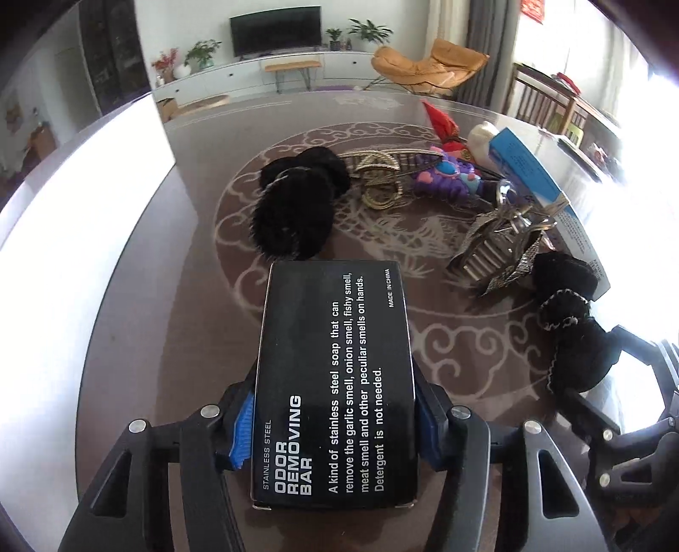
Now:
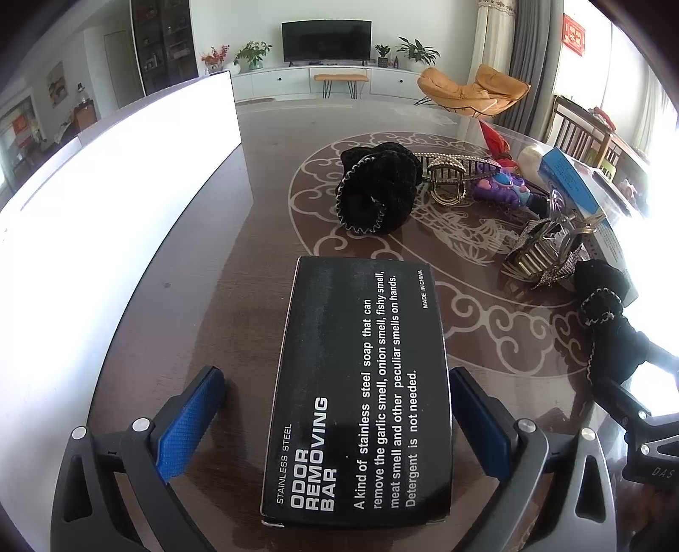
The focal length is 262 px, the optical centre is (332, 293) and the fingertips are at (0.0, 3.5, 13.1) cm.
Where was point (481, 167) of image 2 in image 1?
[421, 158]
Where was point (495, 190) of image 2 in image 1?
[438, 182]
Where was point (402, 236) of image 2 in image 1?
[333, 252]
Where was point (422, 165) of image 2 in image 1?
[350, 168]
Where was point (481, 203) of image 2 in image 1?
[423, 198]
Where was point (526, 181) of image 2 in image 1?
[476, 166]
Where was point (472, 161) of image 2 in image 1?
[410, 154]
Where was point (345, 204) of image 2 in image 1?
[261, 232]
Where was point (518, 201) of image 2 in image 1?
[466, 191]
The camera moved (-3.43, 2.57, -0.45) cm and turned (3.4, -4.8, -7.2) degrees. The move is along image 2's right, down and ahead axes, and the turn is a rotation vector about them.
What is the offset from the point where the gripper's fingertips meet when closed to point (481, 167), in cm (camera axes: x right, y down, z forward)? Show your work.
Same point in image 1: (421, 158)
Lens distortion: too large to triangulate
Estimated depth ≈ 19.0 cm
Right of the camera ≈ 13.5 cm
Down from the camera ≈ -11.5 cm
From the fingertips = (right, down, depth) - fingertips = (13.5, -11.5, 19.0) - (0.0, 3.5, 13.1) = (13.5, -15.0, 5.9) cm
Is that point where the fingertips would close? no
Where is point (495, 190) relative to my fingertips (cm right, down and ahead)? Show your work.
Same point in image 1: (438, 182)
Lens distortion: too large to triangulate
Estimated depth ≈ 18.9 cm
Right of the camera ≈ 14.7 cm
Down from the camera ≈ -9.3 cm
From the fingertips = (right, down, depth) - fingertips = (14.7, -9.3, 18.9) - (0.0, 3.5, 13.1) = (14.7, -12.8, 5.8) cm
Is that point where the fingertips would close? no
